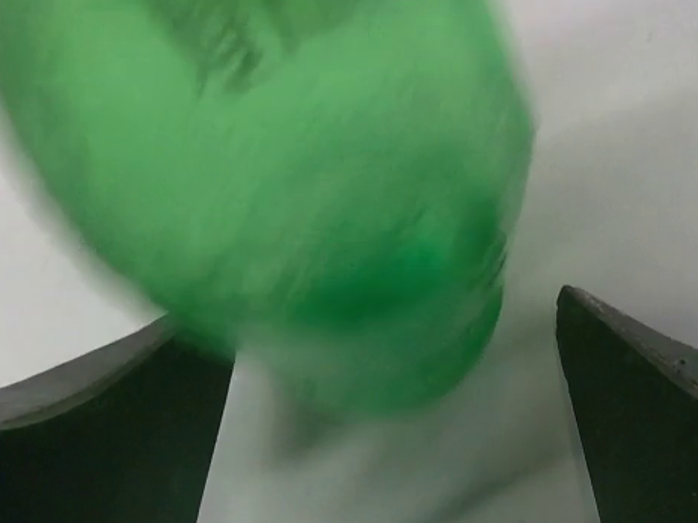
What's the straight distance from the spot at (153, 404) over to the spot at (528, 128), in cm? Answer: 12.7 cm
Guess how far the spot at (528, 128) is from the lens. Measure in cm. Answer: 17.2 cm
Quick one: the spot at (0, 443) or the spot at (600, 184), which is farther out from the camera? Answer: The spot at (600, 184)
What depth would a depth sensor at the camera report for the spot at (517, 112), in cm? Answer: 17.5 cm
Compute the depth of the spot at (162, 374) in camera coordinates. Measure in cm. Answer: 10.9 cm
Which is at less depth: the spot at (153, 404) or the spot at (216, 487)? Answer: The spot at (153, 404)
What's the as-the-crow-flies distance from the spot at (0, 443) to the spot at (216, 487), in cm? Answer: 9.4 cm
